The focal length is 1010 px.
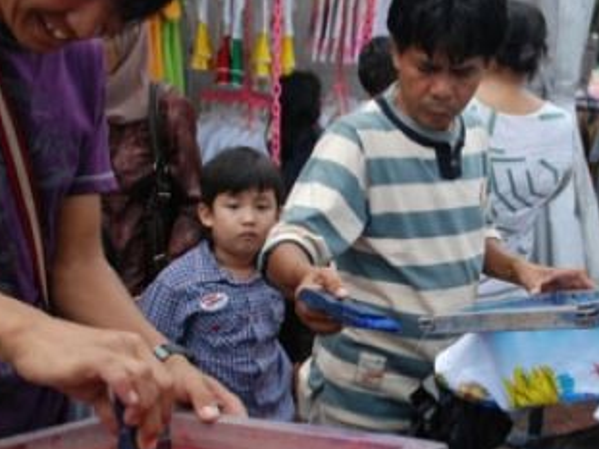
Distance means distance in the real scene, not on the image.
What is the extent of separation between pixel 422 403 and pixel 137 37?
113 inches

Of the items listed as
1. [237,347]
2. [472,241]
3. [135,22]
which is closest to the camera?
[135,22]

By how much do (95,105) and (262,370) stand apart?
5.90ft

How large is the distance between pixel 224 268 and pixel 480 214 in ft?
3.64

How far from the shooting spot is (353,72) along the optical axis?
613cm

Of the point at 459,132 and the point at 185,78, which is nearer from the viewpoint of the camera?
the point at 459,132

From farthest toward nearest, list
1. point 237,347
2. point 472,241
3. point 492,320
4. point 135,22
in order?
point 237,347, point 472,241, point 492,320, point 135,22

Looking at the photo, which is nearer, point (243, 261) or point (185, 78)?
point (243, 261)

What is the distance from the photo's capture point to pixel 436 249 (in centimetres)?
233

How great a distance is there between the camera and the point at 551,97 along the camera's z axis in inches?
220

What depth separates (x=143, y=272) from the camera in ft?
15.0

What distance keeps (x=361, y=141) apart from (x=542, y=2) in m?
3.61

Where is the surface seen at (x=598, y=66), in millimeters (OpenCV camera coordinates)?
(4074, -2158, 13533)

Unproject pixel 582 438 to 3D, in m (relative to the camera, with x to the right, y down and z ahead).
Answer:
(0.79, 0.59, 2.71)

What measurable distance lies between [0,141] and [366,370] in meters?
1.16

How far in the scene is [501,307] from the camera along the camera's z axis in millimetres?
2189

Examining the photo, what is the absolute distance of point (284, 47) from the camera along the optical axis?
5679 millimetres

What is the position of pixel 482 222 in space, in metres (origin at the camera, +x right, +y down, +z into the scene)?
(0.46, -0.01, 2.49)

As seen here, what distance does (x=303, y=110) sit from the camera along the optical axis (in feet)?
18.7

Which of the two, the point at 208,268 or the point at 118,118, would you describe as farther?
the point at 118,118

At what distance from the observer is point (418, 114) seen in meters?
2.35

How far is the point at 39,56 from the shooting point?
1.50 m

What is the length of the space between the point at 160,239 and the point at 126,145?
445mm
